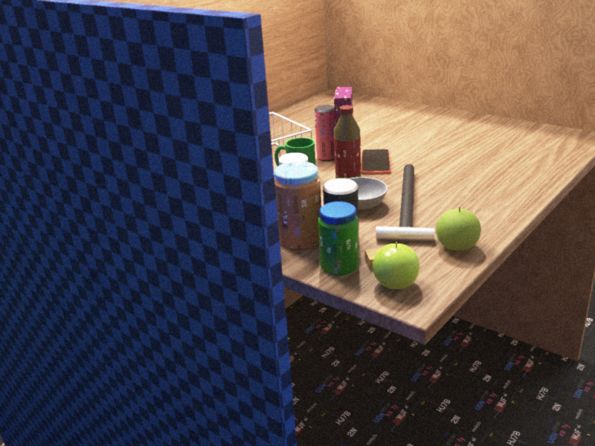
| camera range to the jar @ column 338, row 238 (feet) | 3.6 |
| camera range to the can @ column 324, row 132 (feet) | 5.1 |
| camera range to the hammer @ column 406, row 215 (feet) | 4.1 |
| camera range to the point at column 181, row 29 (feet) | 1.8 |
| camera range to the point at column 415, row 227 (feet) | 4.2 |
| camera range to the point at column 377, row 353 (feet) | 6.8 |
